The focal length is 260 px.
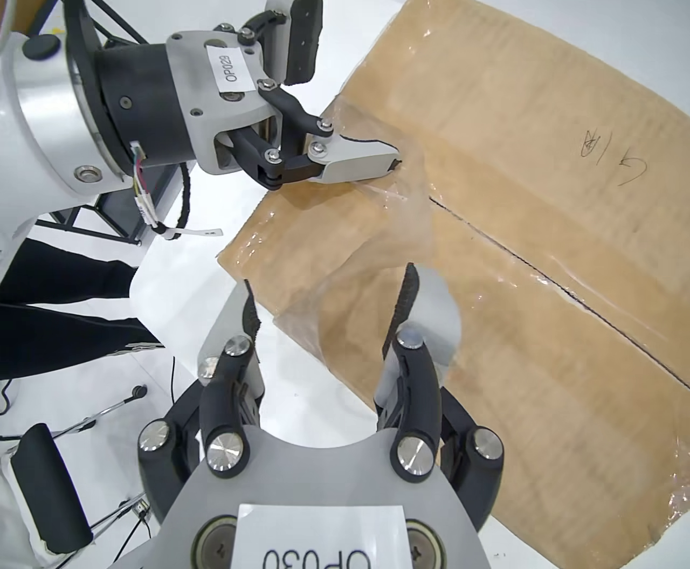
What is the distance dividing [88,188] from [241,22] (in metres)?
1.652

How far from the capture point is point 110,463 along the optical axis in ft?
3.748

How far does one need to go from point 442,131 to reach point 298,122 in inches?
3.48

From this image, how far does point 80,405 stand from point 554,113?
1.902 metres

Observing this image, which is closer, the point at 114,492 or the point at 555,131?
the point at 555,131

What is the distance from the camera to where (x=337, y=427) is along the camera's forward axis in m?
0.217

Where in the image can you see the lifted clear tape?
(377,231)

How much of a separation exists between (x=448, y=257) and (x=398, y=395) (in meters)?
0.101

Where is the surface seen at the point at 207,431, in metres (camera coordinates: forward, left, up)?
(0.063, 0.031, -0.039)

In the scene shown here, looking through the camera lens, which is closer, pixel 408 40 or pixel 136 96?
pixel 136 96

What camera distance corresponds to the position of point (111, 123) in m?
0.106

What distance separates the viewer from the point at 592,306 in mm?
128

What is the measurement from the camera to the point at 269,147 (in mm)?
130

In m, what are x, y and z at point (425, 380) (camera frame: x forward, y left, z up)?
(0.073, -0.027, -0.031)

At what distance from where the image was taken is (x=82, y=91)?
94 millimetres

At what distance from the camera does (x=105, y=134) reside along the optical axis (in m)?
0.106

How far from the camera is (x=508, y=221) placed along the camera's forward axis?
14.2 centimetres

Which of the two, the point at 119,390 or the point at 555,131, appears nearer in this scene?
the point at 555,131
